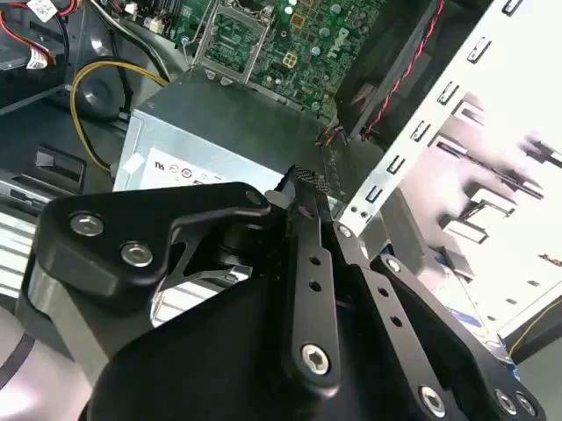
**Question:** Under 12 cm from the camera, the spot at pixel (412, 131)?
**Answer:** no

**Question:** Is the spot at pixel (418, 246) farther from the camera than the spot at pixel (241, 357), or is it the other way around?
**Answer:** the spot at pixel (418, 246)

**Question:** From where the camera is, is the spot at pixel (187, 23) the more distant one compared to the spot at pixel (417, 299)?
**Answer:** yes

